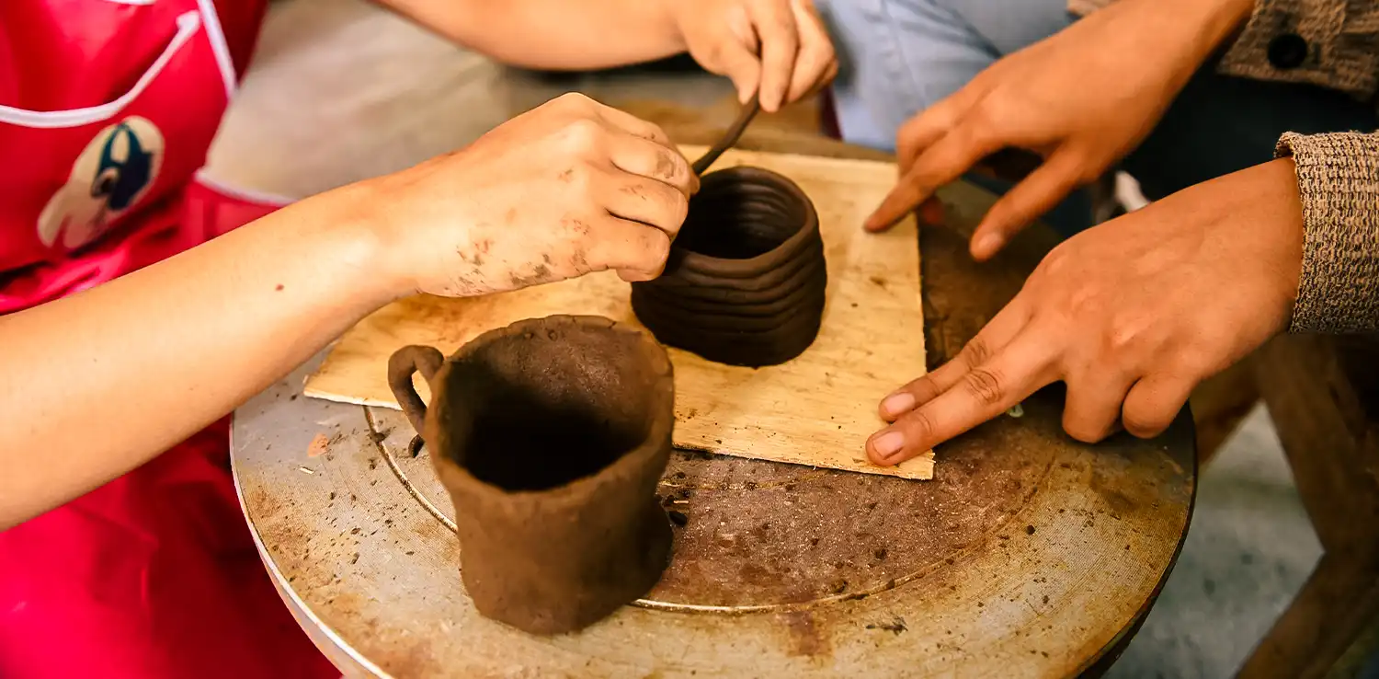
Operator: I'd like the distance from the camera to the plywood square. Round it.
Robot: 43 centimetres.
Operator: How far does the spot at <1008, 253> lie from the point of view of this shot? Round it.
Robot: 50 centimetres.
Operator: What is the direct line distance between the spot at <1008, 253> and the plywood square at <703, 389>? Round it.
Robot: 16 centimetres.
